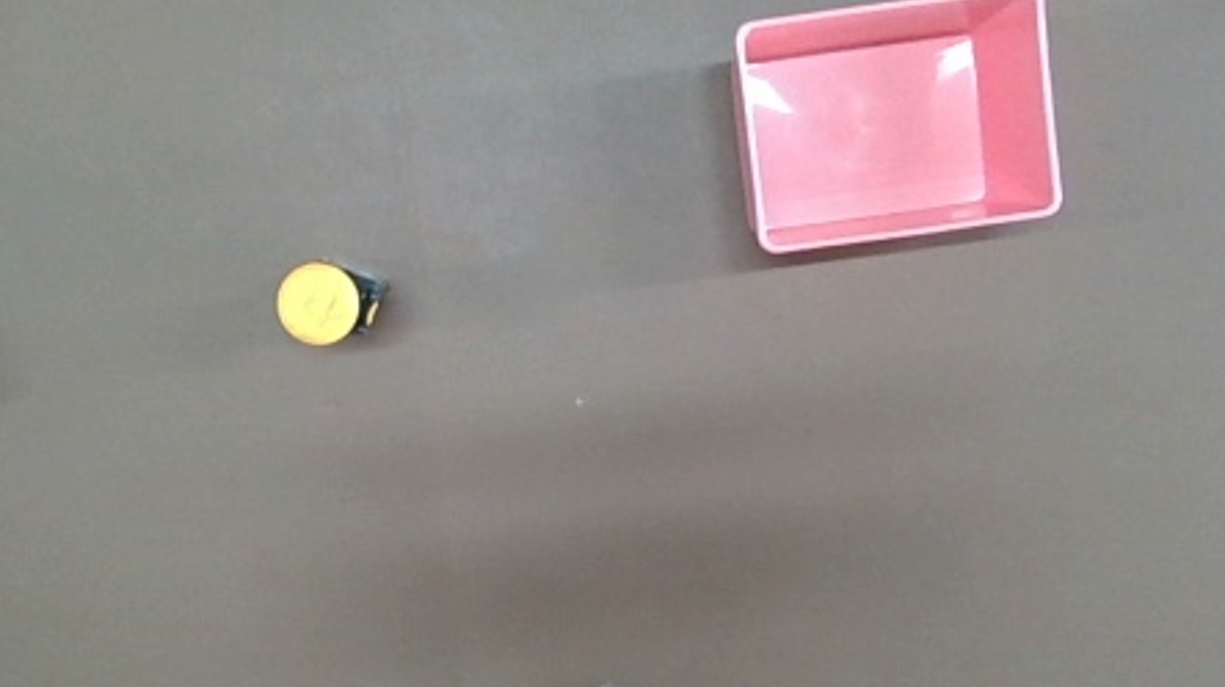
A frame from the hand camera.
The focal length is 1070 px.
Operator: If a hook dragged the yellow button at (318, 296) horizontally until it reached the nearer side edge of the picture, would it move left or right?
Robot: left
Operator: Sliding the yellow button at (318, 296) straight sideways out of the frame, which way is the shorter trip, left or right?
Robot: left
